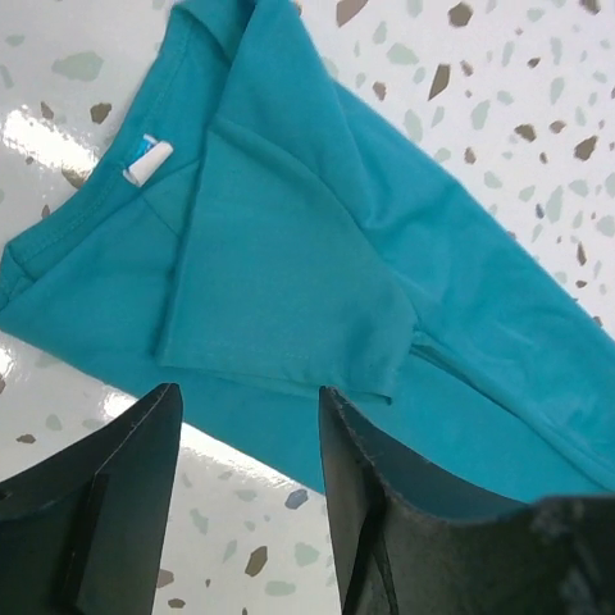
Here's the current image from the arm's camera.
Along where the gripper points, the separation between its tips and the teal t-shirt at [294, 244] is 0.143 m.
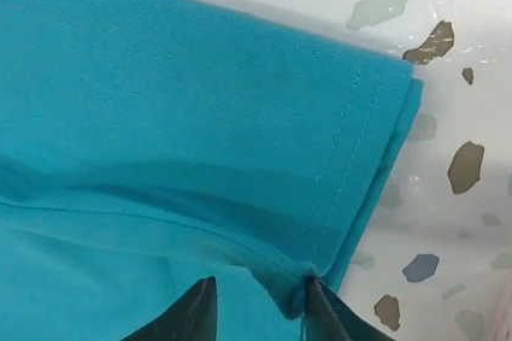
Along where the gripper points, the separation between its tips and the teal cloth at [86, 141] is 0.066 m.
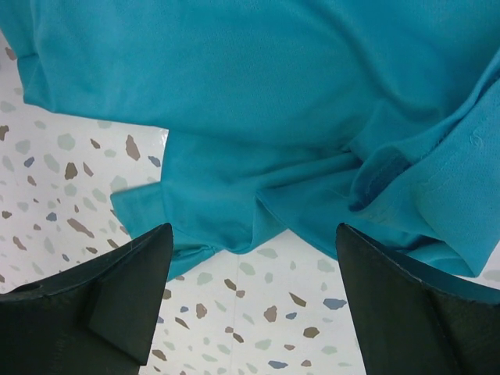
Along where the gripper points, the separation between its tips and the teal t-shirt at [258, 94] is 0.070 m.
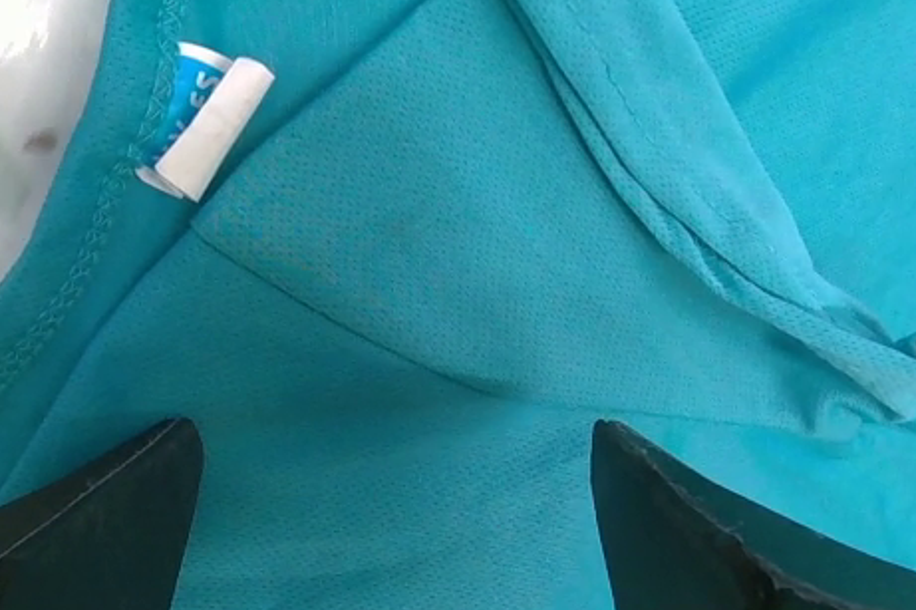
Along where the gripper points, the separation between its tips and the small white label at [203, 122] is 0.032 m.
